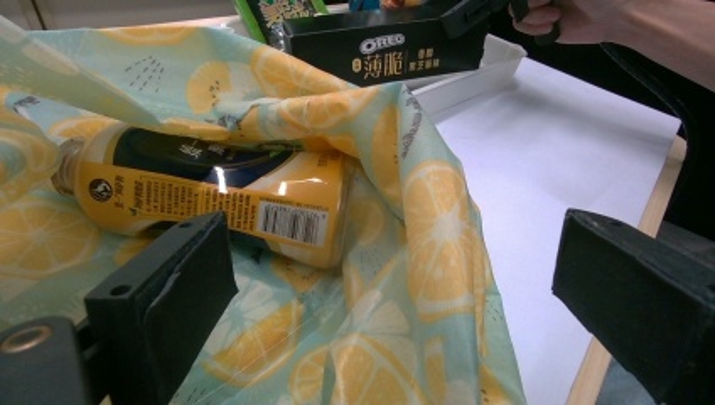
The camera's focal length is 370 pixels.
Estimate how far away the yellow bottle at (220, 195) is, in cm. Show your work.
Actual size ≈ 14.6 cm
Opposite edges: (56, 174), (344, 212)
Apparent size = √((344 - 56)² + (212 - 174)²) = 290 px
Distance from the camera = focal length × actual size / apparent size = 370 × 14.6 / 290 = 18.6 cm
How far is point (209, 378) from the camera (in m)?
0.154
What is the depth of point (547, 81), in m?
0.488
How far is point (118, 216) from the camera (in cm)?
18.0
